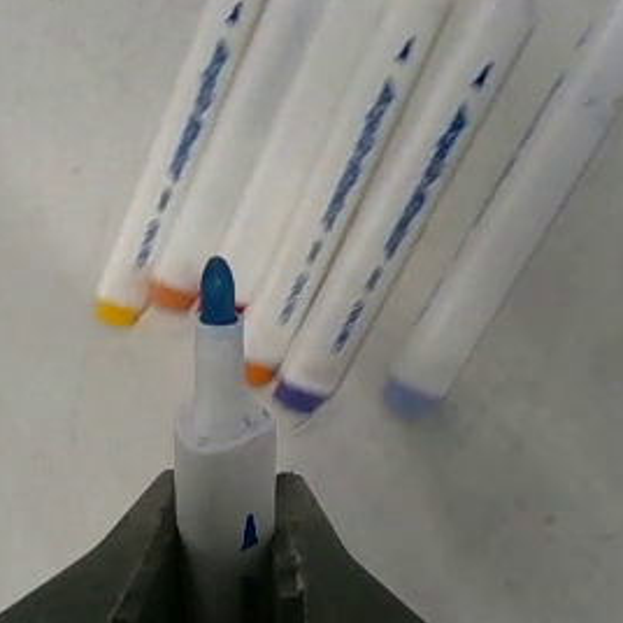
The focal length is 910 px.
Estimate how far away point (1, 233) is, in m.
0.265
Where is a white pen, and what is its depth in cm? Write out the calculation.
Pixel: (575, 124)
Edge pixels: (535, 124), (591, 157)
Size in the image = √((591 - 535)² + (157 - 124)²) = 65 px
Physical size ≈ 1.3 cm
Distance from the camera = focal length · physical size / size in the image = 910 · 1.3 / 65 = 18.2 cm
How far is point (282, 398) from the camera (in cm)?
21.9
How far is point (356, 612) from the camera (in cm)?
9.0
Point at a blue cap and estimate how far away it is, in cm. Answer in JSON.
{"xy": [407, 403], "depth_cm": 20.3}
